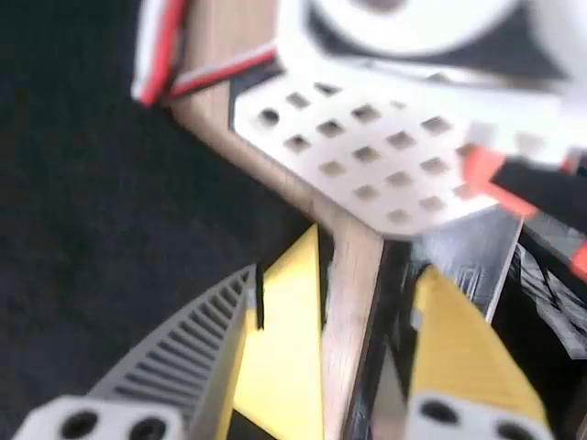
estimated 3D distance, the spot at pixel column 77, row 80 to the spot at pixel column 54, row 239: 5.3cm
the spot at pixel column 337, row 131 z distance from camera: 11.0cm
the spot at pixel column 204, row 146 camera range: 12.5cm
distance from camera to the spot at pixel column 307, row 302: 14.2cm
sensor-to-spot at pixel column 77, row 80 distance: 11.8cm
